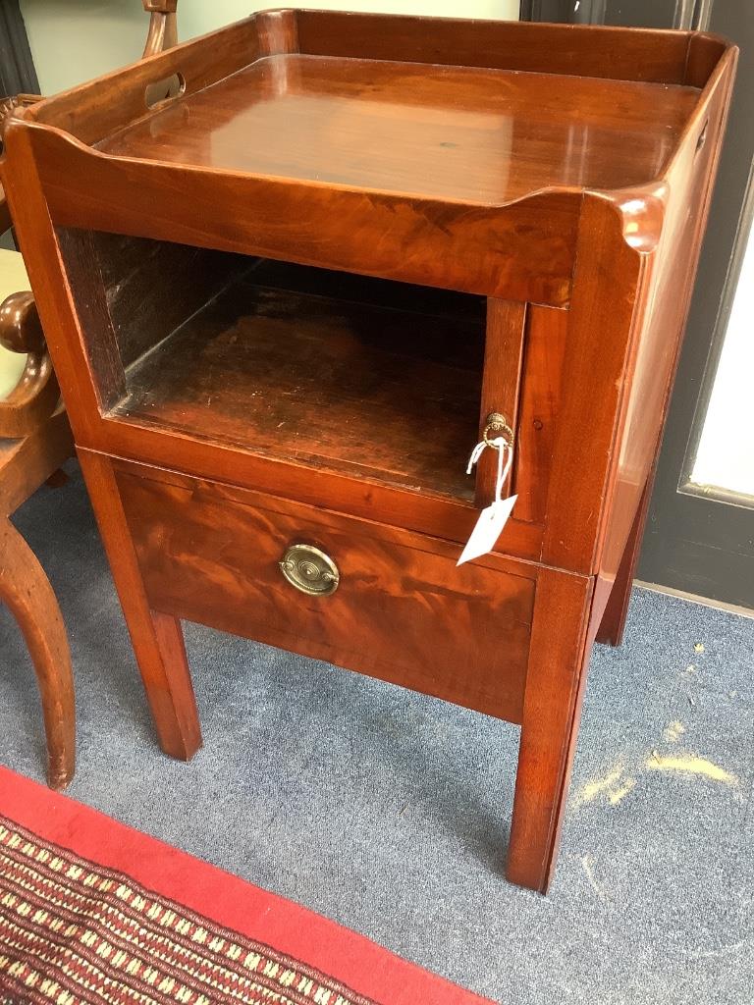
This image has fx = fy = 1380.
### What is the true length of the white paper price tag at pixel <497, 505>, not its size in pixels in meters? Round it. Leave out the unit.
0.1

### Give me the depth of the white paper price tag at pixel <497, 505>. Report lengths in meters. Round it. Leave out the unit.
1.1

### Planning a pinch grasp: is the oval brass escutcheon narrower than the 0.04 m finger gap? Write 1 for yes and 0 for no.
0

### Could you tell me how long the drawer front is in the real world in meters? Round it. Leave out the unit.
0.4

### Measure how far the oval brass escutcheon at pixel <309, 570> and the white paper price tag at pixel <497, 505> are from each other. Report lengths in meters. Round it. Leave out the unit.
0.2

